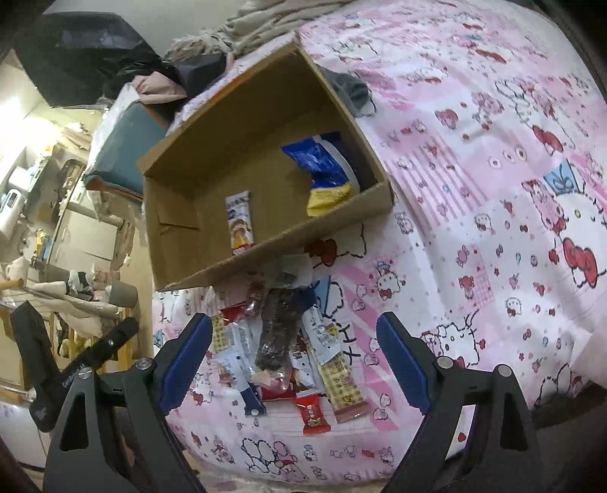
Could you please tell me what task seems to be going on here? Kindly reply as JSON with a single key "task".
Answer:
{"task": "moving packaged snacks between a pile on the bed and a cardboard box"}
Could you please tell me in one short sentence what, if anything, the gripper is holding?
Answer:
The gripper does not appear to be holding anything, as its jaws are apart.
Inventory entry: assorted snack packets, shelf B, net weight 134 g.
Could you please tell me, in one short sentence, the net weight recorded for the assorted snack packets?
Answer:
The recorded net weight is 134 g.
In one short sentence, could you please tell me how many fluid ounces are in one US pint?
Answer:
There are 16 US fluid ounces in one US pint.
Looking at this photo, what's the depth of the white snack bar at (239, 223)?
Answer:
about 30.3 centimetres
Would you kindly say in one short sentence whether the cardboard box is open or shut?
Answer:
The cardboard box is open.
